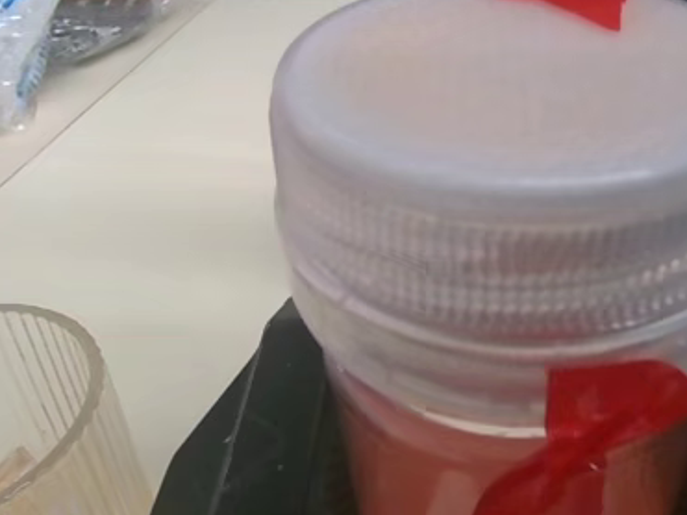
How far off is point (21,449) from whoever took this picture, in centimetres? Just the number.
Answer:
20.9
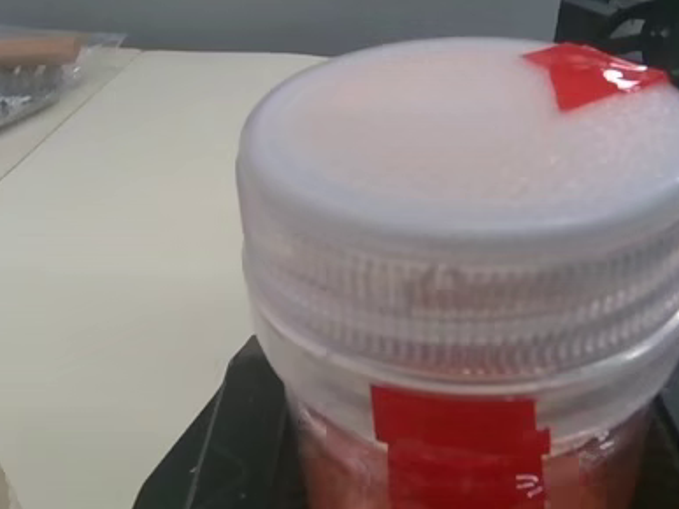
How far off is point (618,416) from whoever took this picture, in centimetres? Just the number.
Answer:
5.7
